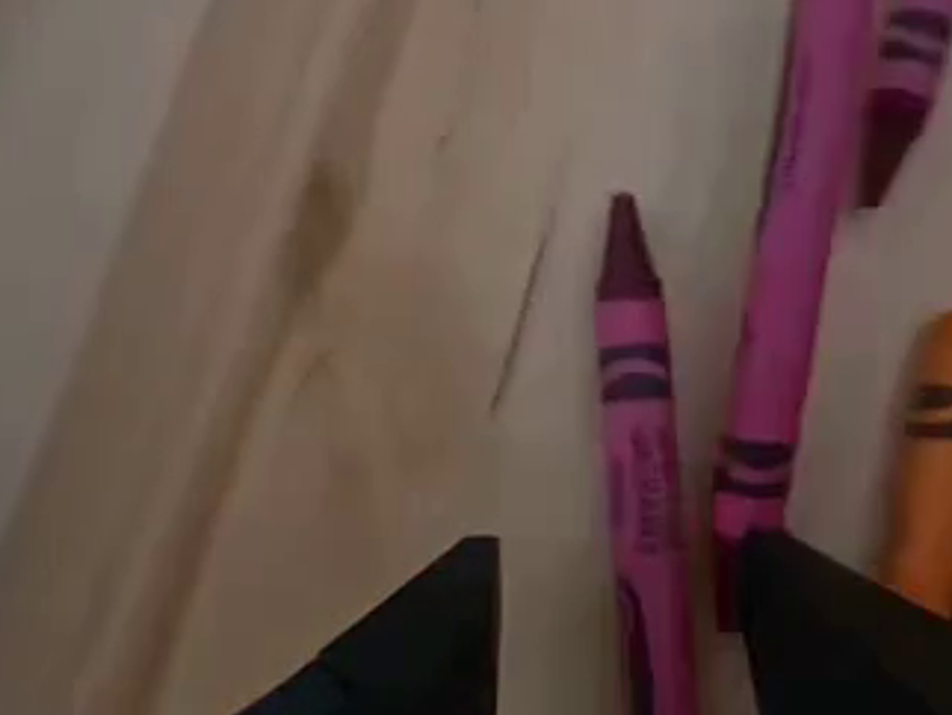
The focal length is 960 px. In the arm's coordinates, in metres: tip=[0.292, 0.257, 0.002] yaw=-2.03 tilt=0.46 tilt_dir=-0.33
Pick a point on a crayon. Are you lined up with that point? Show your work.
Crayon: pixel (628, 317)
Spot straight below the gripper: (642, 583)
Gap right in the picture ≈ -0.002 m
Gap up in the picture ≈ 0.030 m
Picture right, in the arm's axes = (cos(yaw), sin(yaw)) = (cos(-2.03), sin(-2.03)) = (-0.443, -0.896)
Picture up, in the arm's axes = (-sin(yaw), cos(yaw)) = (0.896, -0.443)
Move = gap right × picture right + gap up × picture up = -0.002 × (-0.443, -0.896) + 0.030 × (0.896, -0.443) = (0.028, -0.011) m
Goal = tip + move = (0.292, 0.257) + (0.028, -0.011) = (0.320, 0.246) m
Distance to move = √(0.028² + (-0.011)²) = 0.030 m
Lined up (within 0.02 m)? 0.030 ≥ 0.02, so no
